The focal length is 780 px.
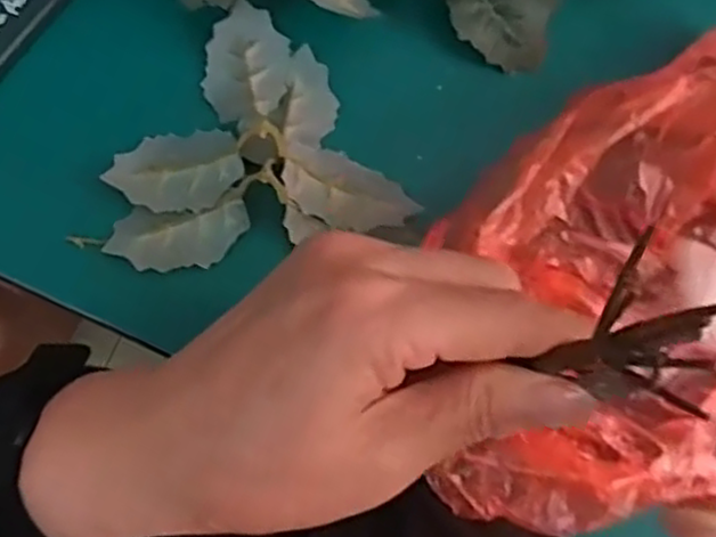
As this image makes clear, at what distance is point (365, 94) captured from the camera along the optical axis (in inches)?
13.75

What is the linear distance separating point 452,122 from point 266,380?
0.206 meters

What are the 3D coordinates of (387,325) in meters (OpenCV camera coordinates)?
(0.006, 0.013, 0.192)

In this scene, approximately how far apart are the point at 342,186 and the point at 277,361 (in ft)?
0.476

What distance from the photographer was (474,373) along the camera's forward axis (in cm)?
21.3

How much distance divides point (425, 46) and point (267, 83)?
0.241 ft

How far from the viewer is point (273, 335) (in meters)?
0.202

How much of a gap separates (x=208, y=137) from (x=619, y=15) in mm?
206

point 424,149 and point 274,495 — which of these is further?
point 424,149

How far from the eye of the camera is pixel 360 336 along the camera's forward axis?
19.4cm

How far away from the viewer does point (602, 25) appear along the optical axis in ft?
1.252

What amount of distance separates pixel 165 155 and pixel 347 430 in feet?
0.585

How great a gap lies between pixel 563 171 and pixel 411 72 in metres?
0.084

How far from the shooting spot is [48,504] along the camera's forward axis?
0.730 ft

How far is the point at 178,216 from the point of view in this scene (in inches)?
12.80

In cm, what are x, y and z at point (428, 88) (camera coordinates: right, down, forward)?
(3.2, -8.3, 35.8)

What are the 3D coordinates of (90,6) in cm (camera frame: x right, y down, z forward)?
(-12.9, -12.7, 35.2)

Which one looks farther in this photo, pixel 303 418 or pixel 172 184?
pixel 172 184

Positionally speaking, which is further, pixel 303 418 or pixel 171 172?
pixel 171 172

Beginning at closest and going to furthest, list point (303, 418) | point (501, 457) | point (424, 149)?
point (303, 418)
point (501, 457)
point (424, 149)

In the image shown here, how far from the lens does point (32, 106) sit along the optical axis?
357 millimetres

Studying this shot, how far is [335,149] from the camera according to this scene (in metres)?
0.348

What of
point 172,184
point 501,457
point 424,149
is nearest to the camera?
point 501,457
